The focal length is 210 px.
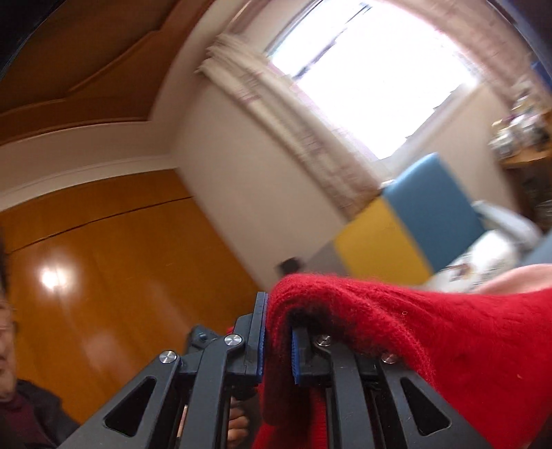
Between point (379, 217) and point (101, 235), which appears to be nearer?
point (379, 217)

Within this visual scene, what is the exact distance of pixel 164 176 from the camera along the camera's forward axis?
6.456ft

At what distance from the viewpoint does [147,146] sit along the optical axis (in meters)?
1.806

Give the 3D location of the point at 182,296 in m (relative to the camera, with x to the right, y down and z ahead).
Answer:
(-0.675, 0.403, 1.419)

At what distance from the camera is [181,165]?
206.0cm

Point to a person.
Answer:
(14, 387)

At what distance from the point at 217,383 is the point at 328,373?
3.8 cm

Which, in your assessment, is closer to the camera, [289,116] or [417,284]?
[417,284]

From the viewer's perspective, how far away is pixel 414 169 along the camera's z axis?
2.809 feet

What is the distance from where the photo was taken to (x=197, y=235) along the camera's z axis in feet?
5.944

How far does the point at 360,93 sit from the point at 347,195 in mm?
740

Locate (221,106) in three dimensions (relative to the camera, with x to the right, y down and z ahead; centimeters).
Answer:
(-47.1, -118.6, 155.2)

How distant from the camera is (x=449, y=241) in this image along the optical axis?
2.458 ft

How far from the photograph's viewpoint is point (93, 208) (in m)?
1.315

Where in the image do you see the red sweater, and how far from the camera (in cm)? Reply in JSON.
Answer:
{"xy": [431, 332], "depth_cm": 7.1}

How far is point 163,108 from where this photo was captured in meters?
1.574

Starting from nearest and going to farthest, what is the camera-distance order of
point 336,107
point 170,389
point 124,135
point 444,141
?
point 170,389 < point 444,141 < point 336,107 < point 124,135

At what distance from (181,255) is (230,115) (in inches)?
48.64

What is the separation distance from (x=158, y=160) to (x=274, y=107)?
153.8 centimetres
